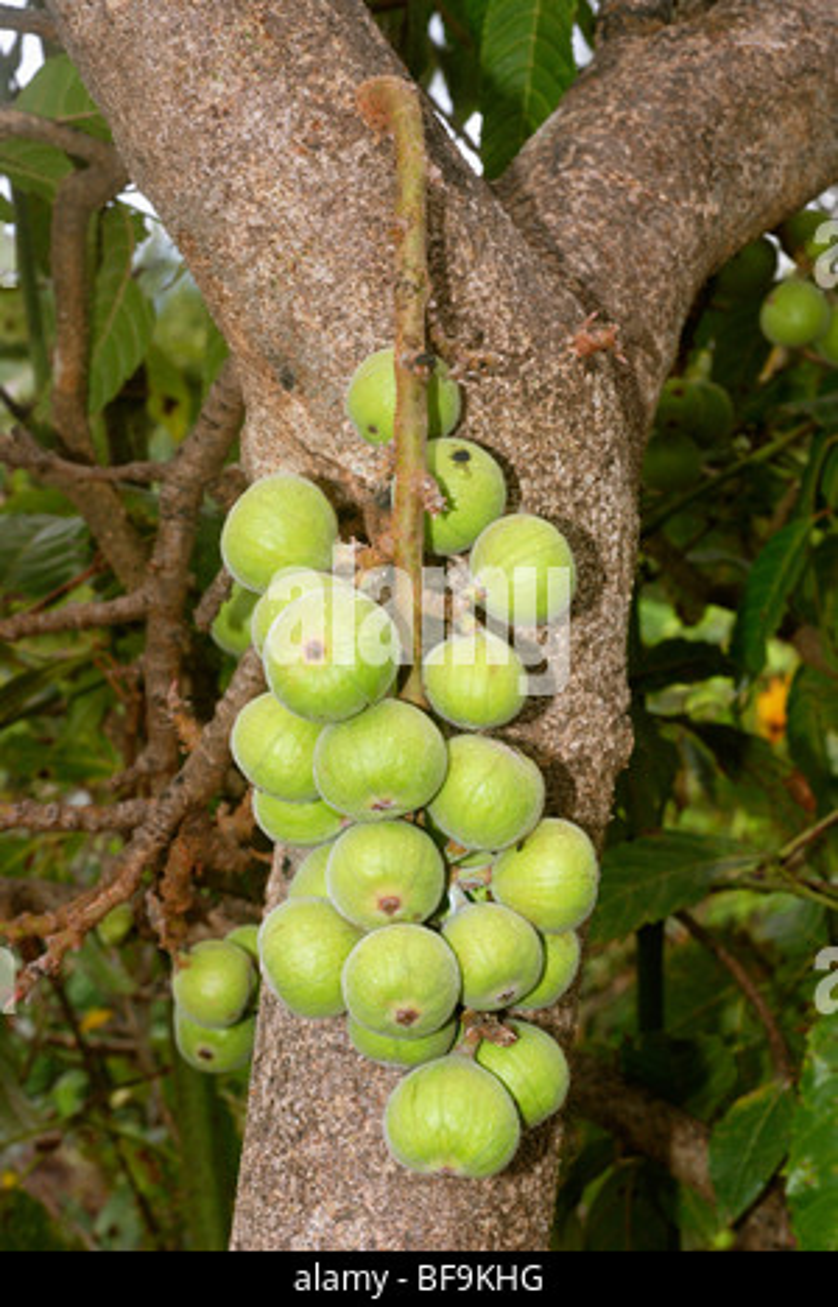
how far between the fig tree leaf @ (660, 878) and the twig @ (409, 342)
About 41.3 cm.
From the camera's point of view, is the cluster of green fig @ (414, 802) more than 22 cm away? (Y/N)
Y
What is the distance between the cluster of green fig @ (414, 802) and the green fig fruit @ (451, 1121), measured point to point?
My estimate is 7.7 cm.
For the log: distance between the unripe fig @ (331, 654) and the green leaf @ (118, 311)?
They're about 48.0 cm apart.
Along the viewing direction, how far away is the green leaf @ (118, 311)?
I'd estimate 89.9 cm.
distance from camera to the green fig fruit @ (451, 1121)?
Approximately 47.2 cm.
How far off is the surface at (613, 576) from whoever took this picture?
Around 55.9 cm.
